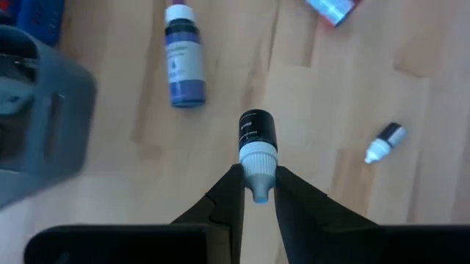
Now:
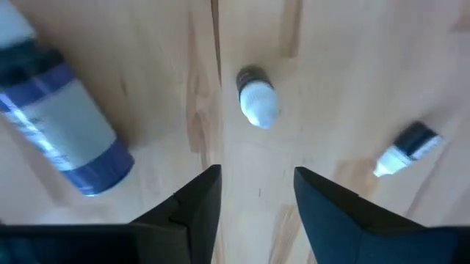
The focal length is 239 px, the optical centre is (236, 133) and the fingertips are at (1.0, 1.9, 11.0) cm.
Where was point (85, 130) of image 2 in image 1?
[194, 66]
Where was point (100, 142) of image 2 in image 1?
[198, 74]
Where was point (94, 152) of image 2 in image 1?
[193, 78]
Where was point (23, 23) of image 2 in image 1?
[191, 11]
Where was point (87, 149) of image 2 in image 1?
[191, 75]
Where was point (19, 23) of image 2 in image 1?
[189, 10]
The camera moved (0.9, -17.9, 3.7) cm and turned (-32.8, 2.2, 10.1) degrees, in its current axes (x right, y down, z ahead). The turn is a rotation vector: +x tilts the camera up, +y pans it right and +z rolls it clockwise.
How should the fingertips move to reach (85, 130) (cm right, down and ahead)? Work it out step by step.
Match in image 1: (194, 66)
Lens distortion: small
Corrected for the turn = (194, 66) rotated by (32.8, -2.2, -10.1) degrees = (132, -122)
Shift in y = -122 - 130 = -252 px
Pixels from centre = -122 - 133 = -255 px
Depth = (focal length × move down - pixels from centre × move ahead) / shift = (239 × (-17.9) - (-255) × 3.7) / (-252) = (-4278.1 - (-943.5)) / (-252) = -3334.6 / (-252) = 13.2 cm
Right of the camera = (x - centre x) × depth / focal length = (85 - 236) × 13.2 / 239 = -8.3 cm
Down from the camera = (y - centre y) × depth / focal length = (130 - 133) × 13.2 / 239 = -0.2 cm
From the fingertips = (right, down, depth) - fingertips = (-8.3, -0.2, 13.2) - (1.0, 1.9, 11.0) = (-9.3, -2.1, 2.2) cm
Would the fingertips close on that exact spot? no
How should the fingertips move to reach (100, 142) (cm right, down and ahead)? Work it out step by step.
Match in image 1: (198, 74)
Lens distortion: small
Corrected for the turn = (198, 74) rotated by (32.8, -2.2, -10.1) degrees = (142, -107)
Shift in y = -107 - 142 = -249 px
Pixels from centre = -107 - 133 = -240 px
Depth = (focal length × move down - pixels from centre × move ahead) / shift = (239 × (-17.9) - (-240) × 3.7) / (-249) = (-4278.1 - (-888)) / (-249) = -3390.1 / (-249) = 13.6 cm
Right of the camera = (x - centre x) × depth / focal length = (100 - 236) × 13.6 / 239 = -7.7 cm
Down from the camera = (y - centre y) × depth / focal length = (142 - 133) × 13.6 / 239 = 0.5 cm
From the fingertips = (right, down, depth) - fingertips = (-7.7, 0.5, 13.6) - (1.0, 1.9, 11.0) = (-8.7, -1.4, 2.6) cm
Would the fingertips close on that exact spot? no
